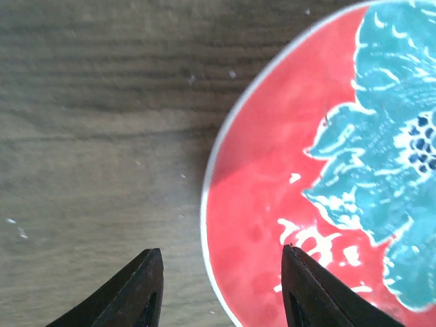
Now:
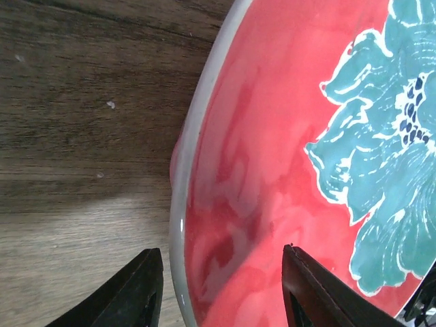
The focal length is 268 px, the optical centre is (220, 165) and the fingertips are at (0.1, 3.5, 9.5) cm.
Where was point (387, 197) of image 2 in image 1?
[417, 220]
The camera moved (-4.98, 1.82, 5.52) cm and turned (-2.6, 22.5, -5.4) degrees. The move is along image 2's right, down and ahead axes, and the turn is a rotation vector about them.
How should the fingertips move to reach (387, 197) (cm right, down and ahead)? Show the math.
In image 1: (417, 220)
Lens distortion: small
Corrected for the turn = (417, 220) rotated by (2.6, -22.5, 5.4) degrees = (281, 210)
Shift in x = 281 - 387 = -106 px
Pixels from centre = 281 - 220 = 61 px
Depth = (focal length · move right - pixels from centre · move ahead) / shift = (268 · (-4.98) - 61 · 5.52) / (-106) = (-1334.64 - 336.72) / (-106) = -1671.36 / (-106) = 15.8 cm
Right of the camera ≈ 10.0 cm
Down from the camera ≈ 1.9 cm
From the fingertips = (right, down, depth) - fingertips = (10.0, 1.9, 15.8) - (0.1, 3.5, 9.5) = (9.9, -1.6, 6.3) cm
Would the fingertips close on that exact spot? no
